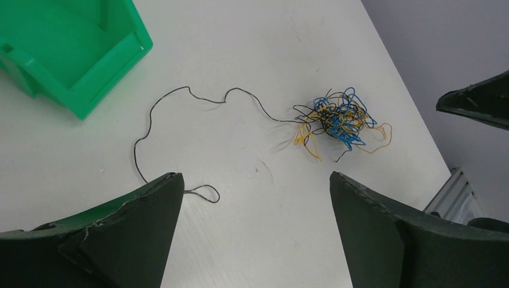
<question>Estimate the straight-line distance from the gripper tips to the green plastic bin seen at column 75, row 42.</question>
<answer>From the fingertips, the distance to the green plastic bin seen at column 75, row 42 comes to 274 mm.</answer>
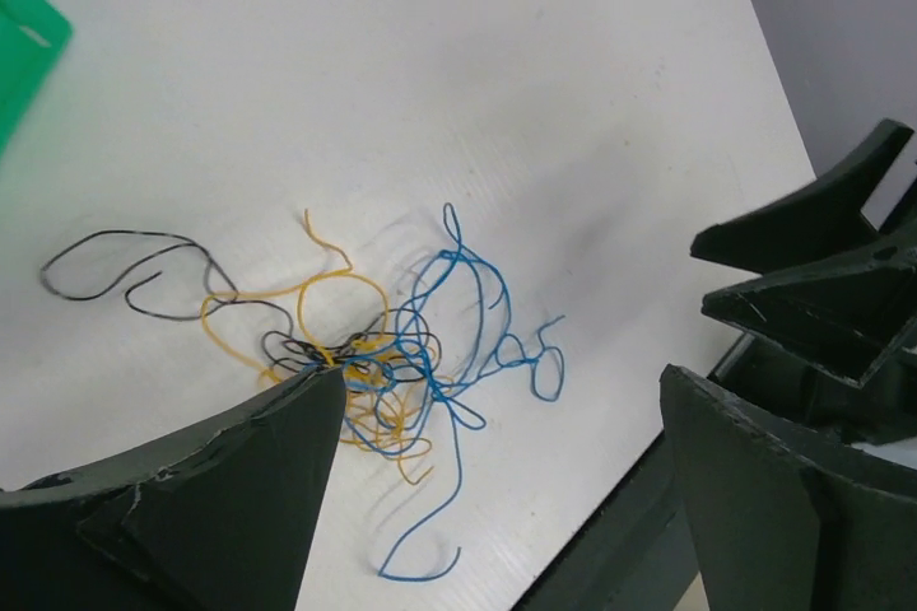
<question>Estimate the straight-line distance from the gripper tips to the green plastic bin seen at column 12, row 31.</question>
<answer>From the fingertips, the distance to the green plastic bin seen at column 12, row 31 comes to 250 mm.</answer>
